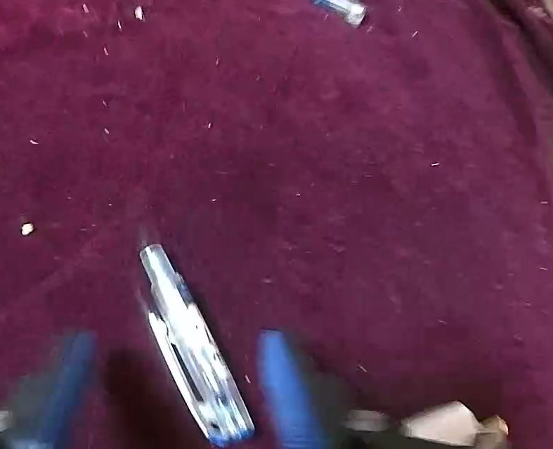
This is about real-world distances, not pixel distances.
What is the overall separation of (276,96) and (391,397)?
131 millimetres

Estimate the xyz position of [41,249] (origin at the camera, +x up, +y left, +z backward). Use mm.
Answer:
(-9, 82, -137)

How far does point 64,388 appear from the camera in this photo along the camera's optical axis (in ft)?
0.26

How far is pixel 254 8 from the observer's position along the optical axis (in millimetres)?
216

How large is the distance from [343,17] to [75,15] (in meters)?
0.15

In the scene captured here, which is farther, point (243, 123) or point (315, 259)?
point (243, 123)

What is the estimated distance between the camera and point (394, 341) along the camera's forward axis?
0.14m

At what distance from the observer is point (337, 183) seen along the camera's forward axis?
0.559 ft

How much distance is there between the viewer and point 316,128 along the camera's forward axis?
0.18 m

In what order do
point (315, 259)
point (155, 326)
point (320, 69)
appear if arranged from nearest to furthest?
1. point (155, 326)
2. point (315, 259)
3. point (320, 69)

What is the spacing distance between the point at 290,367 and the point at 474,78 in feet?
0.65

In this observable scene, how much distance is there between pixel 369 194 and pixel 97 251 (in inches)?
4.17

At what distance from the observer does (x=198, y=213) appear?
6.08 inches

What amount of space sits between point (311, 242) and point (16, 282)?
10.6cm

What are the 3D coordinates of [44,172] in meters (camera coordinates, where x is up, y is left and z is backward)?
(0.021, 0.090, -0.151)

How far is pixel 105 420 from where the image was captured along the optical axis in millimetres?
116

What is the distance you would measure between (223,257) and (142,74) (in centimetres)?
9.5

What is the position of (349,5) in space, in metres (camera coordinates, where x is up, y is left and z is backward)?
(0.122, -0.047, -0.223)

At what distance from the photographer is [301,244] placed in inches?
6.12

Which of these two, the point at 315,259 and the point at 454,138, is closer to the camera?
the point at 315,259

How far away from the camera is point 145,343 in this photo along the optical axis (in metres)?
0.13

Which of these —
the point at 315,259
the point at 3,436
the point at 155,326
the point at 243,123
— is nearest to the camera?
the point at 3,436

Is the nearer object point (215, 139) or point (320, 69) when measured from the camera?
point (215, 139)
